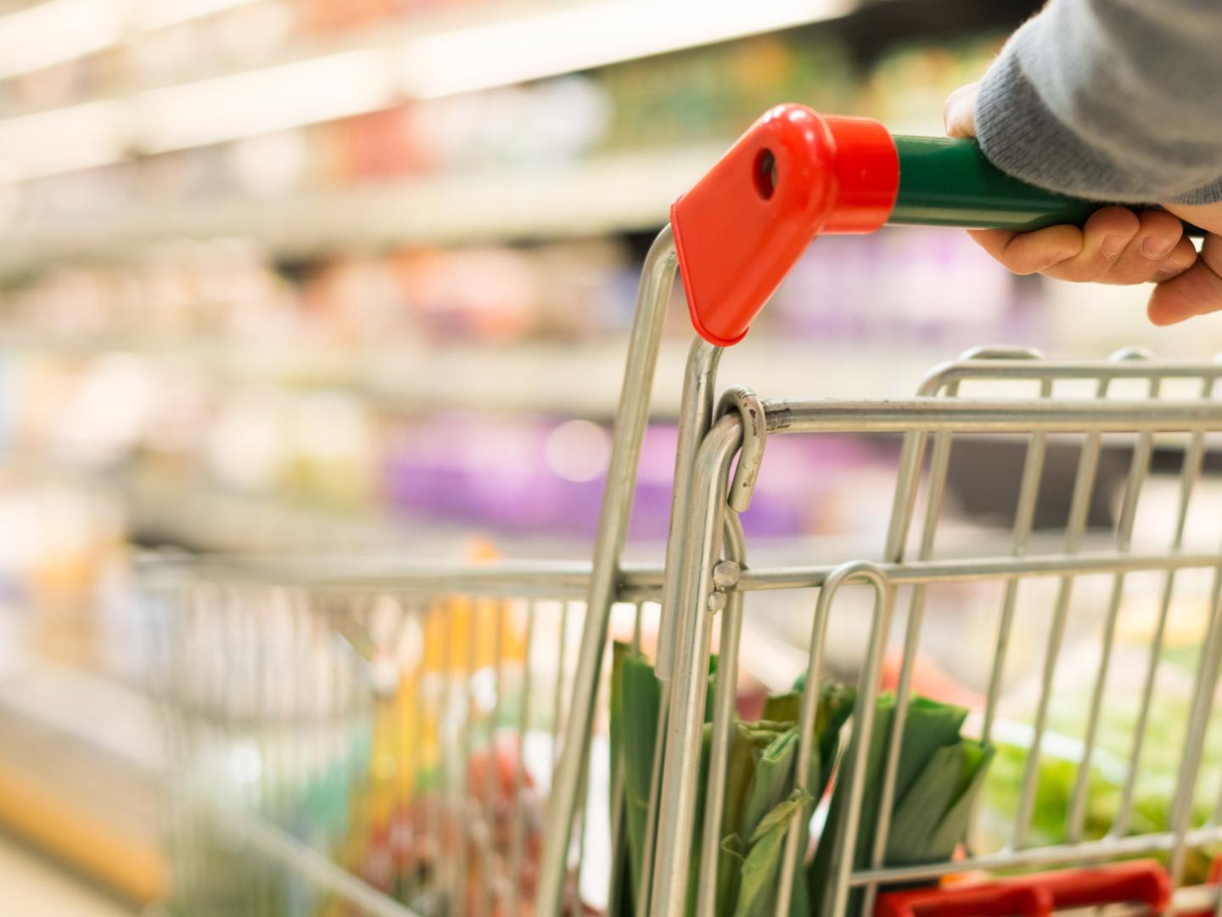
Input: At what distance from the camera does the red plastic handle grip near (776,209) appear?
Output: about 629 millimetres
